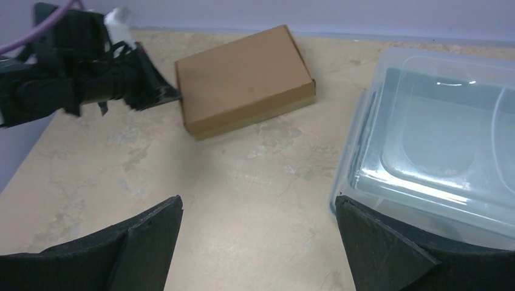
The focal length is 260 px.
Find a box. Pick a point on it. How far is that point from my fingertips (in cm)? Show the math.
Where the fingertips would meet: pixel (258, 195), depth ≈ 14.8 cm
Box: pixel (245, 82), depth ≈ 51.6 cm
Forward = object depth - fingertip depth = 51.6 - 14.8 = 36.8 cm
Right of the fingertips ≈ -3.1 cm
Down from the fingertips ≈ -15.7 cm
Straight-line distance = √(forward² + right² + down²) = √(36.8² + (-3.1)² + (-15.7)²) = 40.1 cm
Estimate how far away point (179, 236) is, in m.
0.47
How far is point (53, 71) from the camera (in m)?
0.30
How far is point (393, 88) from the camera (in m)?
0.28
